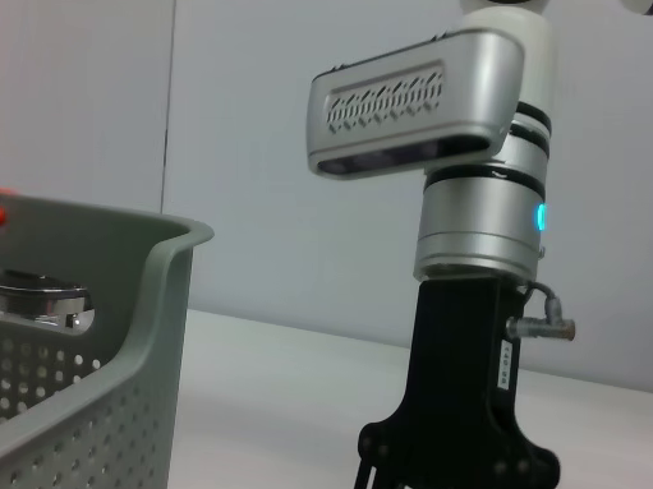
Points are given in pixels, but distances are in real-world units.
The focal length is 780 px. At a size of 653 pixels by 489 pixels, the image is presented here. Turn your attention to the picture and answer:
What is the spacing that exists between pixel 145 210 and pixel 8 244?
517 millimetres

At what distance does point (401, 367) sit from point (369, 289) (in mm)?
108

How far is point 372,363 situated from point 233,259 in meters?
0.220

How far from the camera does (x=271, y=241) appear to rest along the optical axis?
2.933 feet

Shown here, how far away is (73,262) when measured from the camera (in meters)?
0.359

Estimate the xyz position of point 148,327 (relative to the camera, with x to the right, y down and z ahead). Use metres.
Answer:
(-0.061, 0.028, 0.264)

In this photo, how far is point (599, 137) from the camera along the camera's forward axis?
78.5 centimetres

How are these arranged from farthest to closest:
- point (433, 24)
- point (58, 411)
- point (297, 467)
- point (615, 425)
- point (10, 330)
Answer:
point (433, 24) > point (615, 425) > point (297, 467) > point (10, 330) > point (58, 411)

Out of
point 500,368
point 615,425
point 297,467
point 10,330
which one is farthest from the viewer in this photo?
point 615,425

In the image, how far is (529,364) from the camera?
836mm

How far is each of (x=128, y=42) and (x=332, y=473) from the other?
0.486 meters

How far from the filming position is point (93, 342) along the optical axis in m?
0.363

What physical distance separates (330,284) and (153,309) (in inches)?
24.38

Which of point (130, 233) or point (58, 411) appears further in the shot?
point (130, 233)

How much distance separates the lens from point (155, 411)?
0.981ft

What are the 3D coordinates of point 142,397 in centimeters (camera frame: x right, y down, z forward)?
(-6.8, 5.6, 28.3)

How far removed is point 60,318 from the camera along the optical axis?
527 millimetres

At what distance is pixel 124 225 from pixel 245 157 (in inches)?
21.71

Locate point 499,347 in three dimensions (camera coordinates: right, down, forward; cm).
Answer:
(6.8, 4.1, 31.2)

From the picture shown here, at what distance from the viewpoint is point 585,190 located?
2.612 ft

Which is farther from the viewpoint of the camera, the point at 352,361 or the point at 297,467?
the point at 352,361

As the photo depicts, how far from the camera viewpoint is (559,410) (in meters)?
0.725

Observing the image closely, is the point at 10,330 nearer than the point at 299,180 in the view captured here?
Yes
